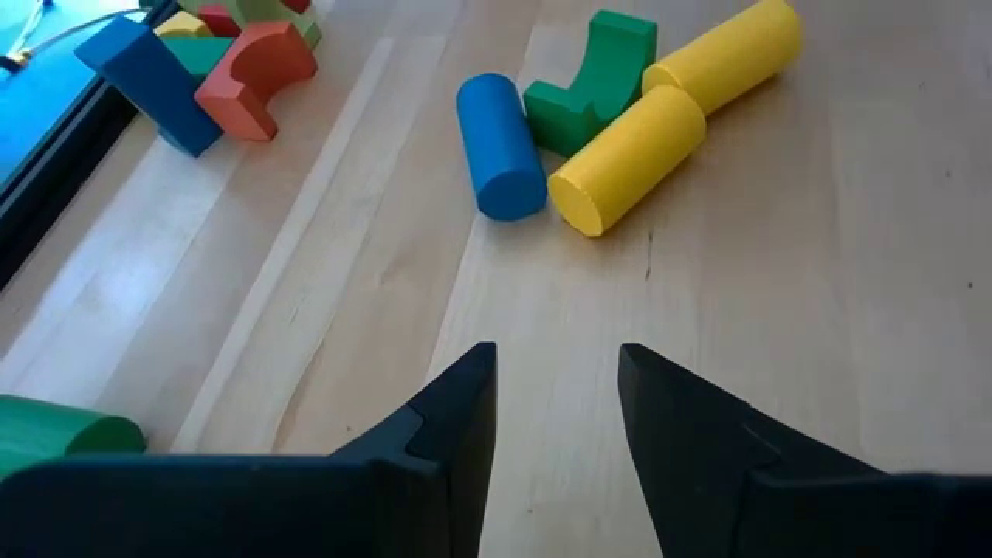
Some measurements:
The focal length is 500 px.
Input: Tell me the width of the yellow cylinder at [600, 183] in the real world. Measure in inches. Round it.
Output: Something like 1 in.
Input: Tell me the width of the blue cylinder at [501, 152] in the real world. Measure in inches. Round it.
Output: Something like 1 in.
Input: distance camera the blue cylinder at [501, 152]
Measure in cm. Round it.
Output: Close to 19 cm.
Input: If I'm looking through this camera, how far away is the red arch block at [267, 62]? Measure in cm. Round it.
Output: Looks like 28 cm.
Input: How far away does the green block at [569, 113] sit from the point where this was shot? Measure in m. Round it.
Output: 0.20 m, roughly.
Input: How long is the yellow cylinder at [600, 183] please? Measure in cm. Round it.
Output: 7 cm or so.
